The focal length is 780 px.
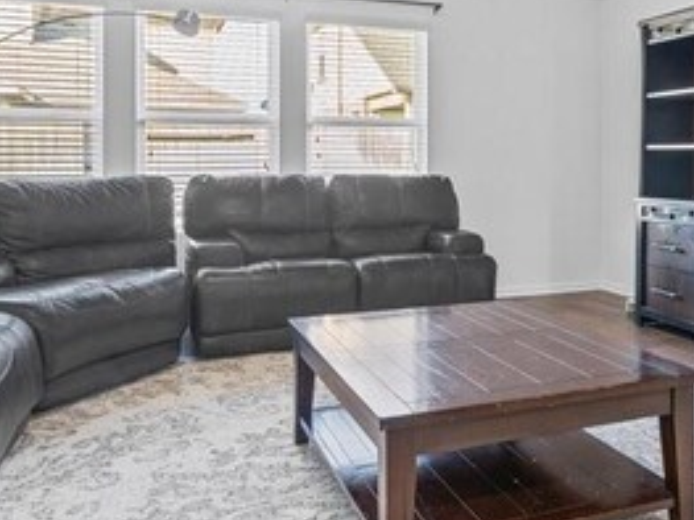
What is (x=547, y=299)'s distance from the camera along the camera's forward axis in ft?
19.2

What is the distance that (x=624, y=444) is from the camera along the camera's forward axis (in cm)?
284

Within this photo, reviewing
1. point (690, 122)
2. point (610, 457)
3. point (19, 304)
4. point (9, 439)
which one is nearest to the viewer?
point (610, 457)

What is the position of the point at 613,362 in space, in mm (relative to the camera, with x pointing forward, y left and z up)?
(2270, -803, -307)

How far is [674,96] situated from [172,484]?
3.66m

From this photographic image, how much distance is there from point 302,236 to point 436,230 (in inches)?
34.8

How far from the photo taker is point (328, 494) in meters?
2.59

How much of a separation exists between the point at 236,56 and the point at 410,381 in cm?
378

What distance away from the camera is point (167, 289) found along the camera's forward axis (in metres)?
4.13

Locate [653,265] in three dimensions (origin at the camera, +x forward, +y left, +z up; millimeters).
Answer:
(4677, -1931, -36)

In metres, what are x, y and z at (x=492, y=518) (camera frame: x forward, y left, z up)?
(2.08, -0.39, -0.67)

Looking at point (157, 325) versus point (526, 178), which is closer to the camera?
point (157, 325)

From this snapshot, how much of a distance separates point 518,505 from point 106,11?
13.4ft

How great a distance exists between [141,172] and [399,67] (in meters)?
1.94

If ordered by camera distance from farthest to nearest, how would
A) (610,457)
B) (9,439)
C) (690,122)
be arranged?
1. (690,122)
2. (9,439)
3. (610,457)

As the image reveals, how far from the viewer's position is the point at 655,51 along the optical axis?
4.83m

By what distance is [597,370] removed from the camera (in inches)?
86.5

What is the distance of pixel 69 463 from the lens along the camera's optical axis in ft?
9.90

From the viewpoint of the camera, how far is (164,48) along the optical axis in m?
5.34

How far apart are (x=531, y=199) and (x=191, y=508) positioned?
4144 millimetres

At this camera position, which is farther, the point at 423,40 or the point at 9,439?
the point at 423,40

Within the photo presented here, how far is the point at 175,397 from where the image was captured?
3.74 meters

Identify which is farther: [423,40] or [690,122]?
[423,40]
